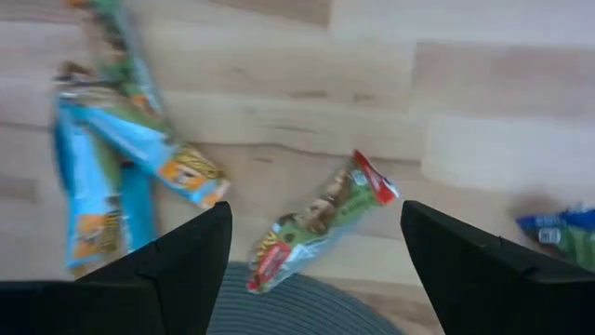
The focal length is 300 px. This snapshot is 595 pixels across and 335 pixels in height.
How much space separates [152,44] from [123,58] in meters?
0.024

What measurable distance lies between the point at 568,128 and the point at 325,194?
0.146 meters

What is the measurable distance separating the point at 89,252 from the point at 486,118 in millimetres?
276

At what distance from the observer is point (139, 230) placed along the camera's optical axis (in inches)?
8.98

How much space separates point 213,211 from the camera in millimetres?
94

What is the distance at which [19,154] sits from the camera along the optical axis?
0.882 ft

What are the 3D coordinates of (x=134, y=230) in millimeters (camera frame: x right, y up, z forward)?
(-121, -49, 226)

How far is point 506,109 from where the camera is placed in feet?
0.586

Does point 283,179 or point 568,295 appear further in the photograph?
point 283,179

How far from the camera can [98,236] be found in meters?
0.211

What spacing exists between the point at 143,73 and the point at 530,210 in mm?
276

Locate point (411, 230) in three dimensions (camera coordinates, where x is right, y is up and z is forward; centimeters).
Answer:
(3.9, -2.2, 10.1)

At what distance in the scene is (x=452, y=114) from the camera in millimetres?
186

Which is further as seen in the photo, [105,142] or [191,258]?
[105,142]

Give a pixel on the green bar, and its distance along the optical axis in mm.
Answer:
(320, 223), 196 mm

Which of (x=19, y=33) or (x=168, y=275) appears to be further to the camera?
(x=19, y=33)

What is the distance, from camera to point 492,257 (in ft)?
0.220

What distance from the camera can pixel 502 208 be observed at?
0.190m
